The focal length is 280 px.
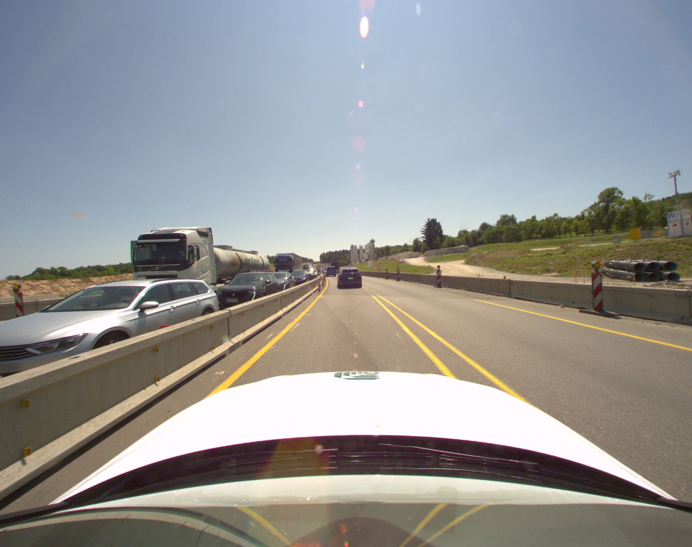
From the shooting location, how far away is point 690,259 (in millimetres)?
22311

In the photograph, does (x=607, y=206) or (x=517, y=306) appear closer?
(x=517, y=306)

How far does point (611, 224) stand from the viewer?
3034 inches

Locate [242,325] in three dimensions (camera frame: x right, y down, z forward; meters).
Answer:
(-2.28, 1.12, 6.24)

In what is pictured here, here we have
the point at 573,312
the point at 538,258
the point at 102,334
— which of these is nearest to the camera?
the point at 102,334

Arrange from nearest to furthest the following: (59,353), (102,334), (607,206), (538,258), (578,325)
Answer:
(59,353) < (102,334) < (578,325) < (538,258) < (607,206)

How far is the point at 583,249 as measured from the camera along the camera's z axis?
3581 cm

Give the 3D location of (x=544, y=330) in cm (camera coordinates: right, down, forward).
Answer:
(444, 124, 614)

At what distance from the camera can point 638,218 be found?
67087mm

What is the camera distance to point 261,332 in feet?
23.3

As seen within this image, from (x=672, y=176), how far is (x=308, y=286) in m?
37.1

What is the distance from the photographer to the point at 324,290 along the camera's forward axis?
20332 millimetres

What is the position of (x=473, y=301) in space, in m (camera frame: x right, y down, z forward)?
(5.24, 1.11, 11.27)

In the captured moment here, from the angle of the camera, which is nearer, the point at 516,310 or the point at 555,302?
the point at 516,310

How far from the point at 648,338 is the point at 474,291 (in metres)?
9.49

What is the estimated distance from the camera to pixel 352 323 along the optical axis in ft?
25.4

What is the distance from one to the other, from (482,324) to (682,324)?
4.19m

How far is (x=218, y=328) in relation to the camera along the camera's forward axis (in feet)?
16.7

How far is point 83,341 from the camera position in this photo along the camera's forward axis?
4032mm

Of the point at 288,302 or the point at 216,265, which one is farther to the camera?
the point at 216,265

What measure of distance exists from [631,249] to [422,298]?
2795 centimetres

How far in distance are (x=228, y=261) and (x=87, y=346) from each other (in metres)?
13.7

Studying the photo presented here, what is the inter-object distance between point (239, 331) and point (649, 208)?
97521 millimetres
